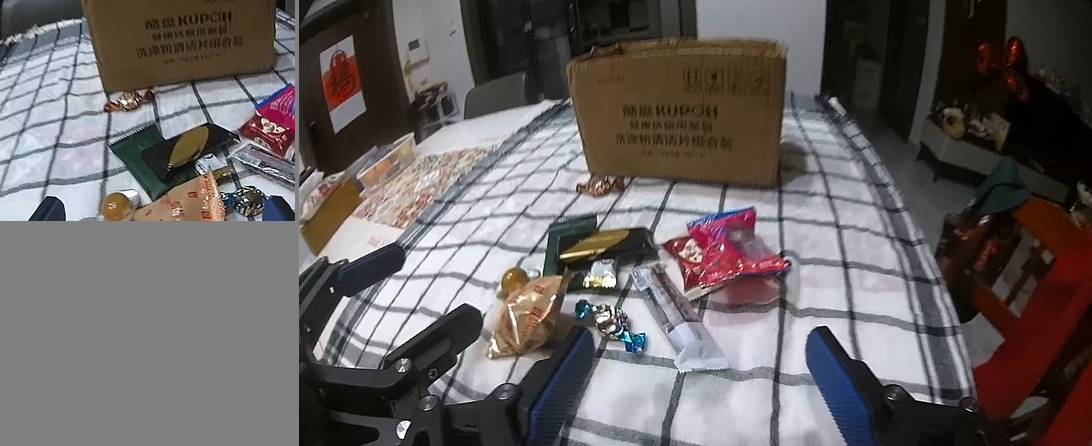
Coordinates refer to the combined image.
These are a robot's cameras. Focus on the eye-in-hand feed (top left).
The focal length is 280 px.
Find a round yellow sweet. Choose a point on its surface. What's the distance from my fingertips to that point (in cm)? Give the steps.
Where the fingertips would meet: at (162, 196), depth ≈ 13.1 cm
Round yellow sweet: at (115, 207), depth ≈ 21.1 cm
Forward = object depth - fingertip depth = 21.1 - 13.1 = 8.0 cm
Right of the fingertips ≈ -3.7 cm
Down from the fingertips ≈ 3.1 cm
Straight-line distance = √(forward² + right² + down²) = √(8.0² + (-3.7)² + 3.1²) = 9.3 cm
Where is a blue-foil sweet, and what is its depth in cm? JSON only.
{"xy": [246, 200], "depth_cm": 19.8}
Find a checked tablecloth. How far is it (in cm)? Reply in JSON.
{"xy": [30, 111], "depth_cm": 36.3}
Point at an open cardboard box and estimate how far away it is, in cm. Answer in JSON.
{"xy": [181, 29], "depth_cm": 31.5}
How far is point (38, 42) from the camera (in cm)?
61.1
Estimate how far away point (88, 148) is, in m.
0.288
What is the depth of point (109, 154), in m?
0.279
